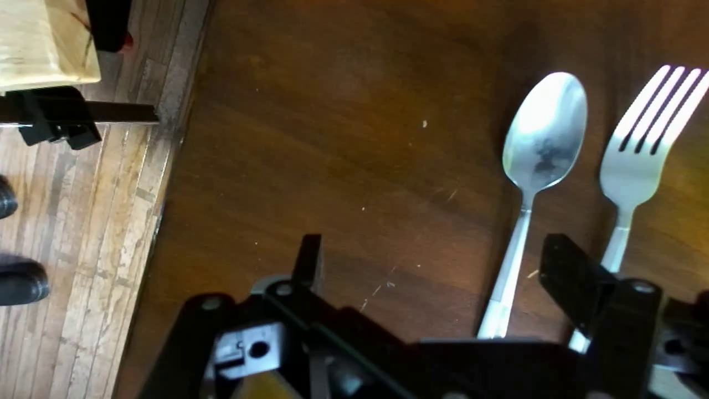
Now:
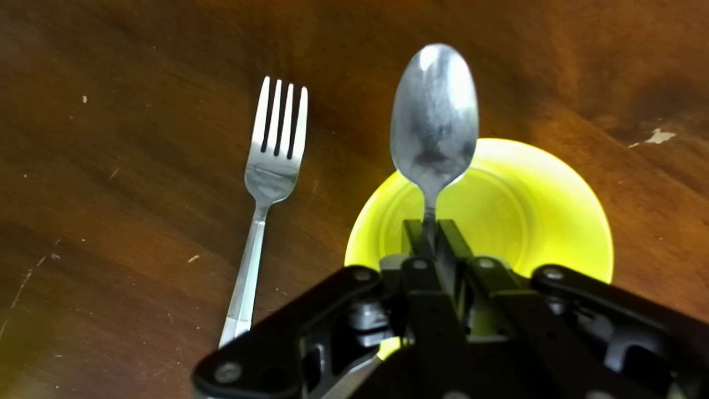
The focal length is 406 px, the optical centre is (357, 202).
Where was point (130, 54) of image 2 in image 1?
[473, 69]
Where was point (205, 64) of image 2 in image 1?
[556, 65]
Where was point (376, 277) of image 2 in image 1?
on the gripper
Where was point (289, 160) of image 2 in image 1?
[652, 157]
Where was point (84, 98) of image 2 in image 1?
[424, 123]
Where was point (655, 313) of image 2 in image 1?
on the gripper
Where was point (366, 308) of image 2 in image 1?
moved
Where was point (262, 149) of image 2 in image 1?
[621, 148]
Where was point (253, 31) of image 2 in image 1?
[614, 19]
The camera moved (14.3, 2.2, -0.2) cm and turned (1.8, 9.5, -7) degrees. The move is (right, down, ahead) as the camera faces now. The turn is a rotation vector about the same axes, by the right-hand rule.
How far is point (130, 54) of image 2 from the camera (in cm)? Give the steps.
Same point in image 1: (473, 69)
Lens distortion: small
With the camera's turn undone = (473, 69) rotated by (-1.8, -9.5, 7) degrees = (416, 98)
Disparity in x = 416 - 130 = 286 px
Pixels from centre = 416 - 357 = 59 px
Depth = (focal length * move right - pixels from centre * move ahead) / disparity = (406 * 14.3 - 59 * (-0.2)) / 286 = (5805.8 - (-11.8)) / 286 = 5817.6 / 286 = 20.3 cm
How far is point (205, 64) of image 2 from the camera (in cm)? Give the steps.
Same point in image 1: (556, 65)
Lens distortion: small
With the camera's turn undone = (556, 65) rotated by (-1.8, -9.5, 7) degrees = (490, 107)
Disparity in x = 490 - 205 = 285 px
Pixels from centre = 490 - 357 = 133 px
Depth = (focal length * move right - pixels from centre * move ahead) / disparity = (406 * 14.3 - 133 * (-0.2)) / 285 = (5805.8 - (-26.6)) / 285 = 5832.4 / 285 = 20.5 cm
